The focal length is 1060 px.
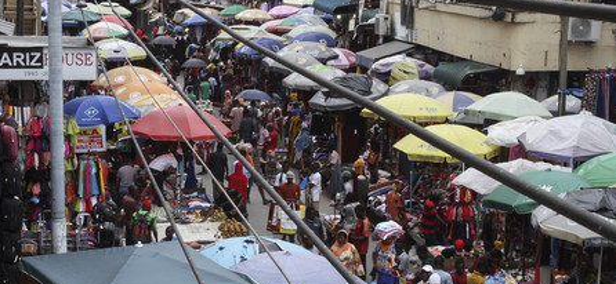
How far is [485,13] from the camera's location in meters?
24.0

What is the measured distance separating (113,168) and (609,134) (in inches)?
379

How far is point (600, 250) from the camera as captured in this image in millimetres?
13457

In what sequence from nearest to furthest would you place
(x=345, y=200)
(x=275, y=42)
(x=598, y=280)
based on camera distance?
(x=598, y=280)
(x=345, y=200)
(x=275, y=42)

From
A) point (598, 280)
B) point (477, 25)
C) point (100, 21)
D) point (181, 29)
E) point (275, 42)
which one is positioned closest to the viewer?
point (598, 280)

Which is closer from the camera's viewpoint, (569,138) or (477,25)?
(569,138)

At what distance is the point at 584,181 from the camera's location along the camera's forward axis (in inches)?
555

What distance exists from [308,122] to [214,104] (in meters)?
8.02

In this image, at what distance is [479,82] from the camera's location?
25.0 metres

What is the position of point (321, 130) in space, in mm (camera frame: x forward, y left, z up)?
(25511, -314, 283)

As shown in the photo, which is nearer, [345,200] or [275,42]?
[345,200]

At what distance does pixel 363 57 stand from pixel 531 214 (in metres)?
14.5

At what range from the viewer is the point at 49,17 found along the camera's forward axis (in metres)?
12.2

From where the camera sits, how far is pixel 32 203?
53.0 feet

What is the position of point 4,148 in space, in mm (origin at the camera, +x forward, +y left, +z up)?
(13528, 3874, -80)

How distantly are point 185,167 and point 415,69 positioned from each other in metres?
6.14

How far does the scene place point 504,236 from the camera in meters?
16.4

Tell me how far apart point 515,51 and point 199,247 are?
11.0m

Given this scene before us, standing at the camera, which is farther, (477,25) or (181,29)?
(181,29)

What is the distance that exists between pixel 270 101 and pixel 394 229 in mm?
13339

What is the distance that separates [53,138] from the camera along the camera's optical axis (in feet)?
40.7

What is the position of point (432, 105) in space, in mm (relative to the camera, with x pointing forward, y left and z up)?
(19542, -2295, 673)

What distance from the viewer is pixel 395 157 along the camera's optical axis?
23116 mm
